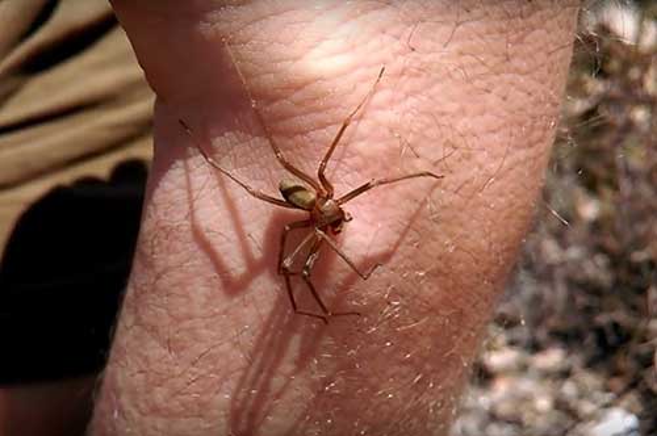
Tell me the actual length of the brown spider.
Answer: 0.047 metres
